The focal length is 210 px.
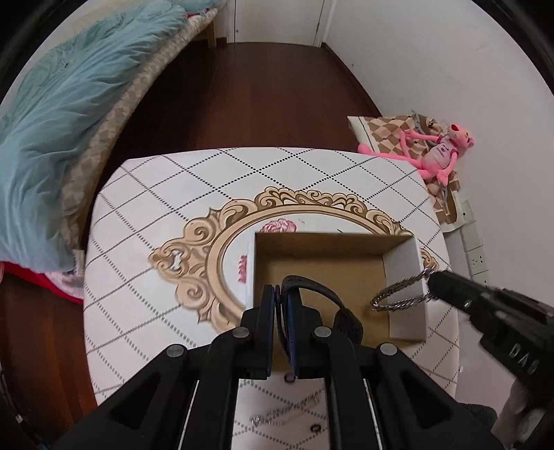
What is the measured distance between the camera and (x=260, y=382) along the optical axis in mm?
192

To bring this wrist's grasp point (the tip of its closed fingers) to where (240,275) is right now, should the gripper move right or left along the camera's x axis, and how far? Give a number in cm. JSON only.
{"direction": "left", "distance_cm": 4.3}

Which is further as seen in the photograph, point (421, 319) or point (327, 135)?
point (327, 135)

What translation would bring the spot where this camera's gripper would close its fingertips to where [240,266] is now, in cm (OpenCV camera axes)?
(-4.4, 0.0, 10.7)

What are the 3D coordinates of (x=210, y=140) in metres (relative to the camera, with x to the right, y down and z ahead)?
(-0.309, -0.432, 0.863)

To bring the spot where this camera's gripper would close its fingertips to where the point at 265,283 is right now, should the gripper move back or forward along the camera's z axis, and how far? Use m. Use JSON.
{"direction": "forward", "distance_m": 0.100}

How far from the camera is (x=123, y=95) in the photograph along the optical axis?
1.157 ft

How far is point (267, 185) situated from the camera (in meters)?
0.279

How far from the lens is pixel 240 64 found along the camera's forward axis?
117.9 centimetres

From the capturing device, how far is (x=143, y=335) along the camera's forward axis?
192 millimetres

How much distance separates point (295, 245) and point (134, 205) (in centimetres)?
23.0

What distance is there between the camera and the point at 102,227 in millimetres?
230

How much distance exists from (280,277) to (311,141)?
33.97 inches

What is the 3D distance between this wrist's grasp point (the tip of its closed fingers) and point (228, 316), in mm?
115

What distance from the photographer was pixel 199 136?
0.866 meters

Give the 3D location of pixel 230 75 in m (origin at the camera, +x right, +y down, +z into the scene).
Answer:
(-0.320, -1.069, 1.100)

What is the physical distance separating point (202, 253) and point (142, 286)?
0.292 feet

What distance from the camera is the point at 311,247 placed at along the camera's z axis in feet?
0.769

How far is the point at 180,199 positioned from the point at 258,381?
24.4cm

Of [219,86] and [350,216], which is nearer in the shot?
[350,216]

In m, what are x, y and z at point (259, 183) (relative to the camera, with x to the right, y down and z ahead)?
(-0.025, -0.069, 0.279)

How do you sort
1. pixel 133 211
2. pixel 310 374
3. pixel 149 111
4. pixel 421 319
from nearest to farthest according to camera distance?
pixel 310 374 → pixel 421 319 → pixel 133 211 → pixel 149 111

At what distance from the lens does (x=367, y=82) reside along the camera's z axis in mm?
1013

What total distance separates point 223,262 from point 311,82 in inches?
56.20

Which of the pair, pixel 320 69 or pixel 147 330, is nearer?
pixel 147 330

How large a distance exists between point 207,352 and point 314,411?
204 mm

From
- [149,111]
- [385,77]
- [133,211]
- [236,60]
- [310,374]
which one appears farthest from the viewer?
[236,60]
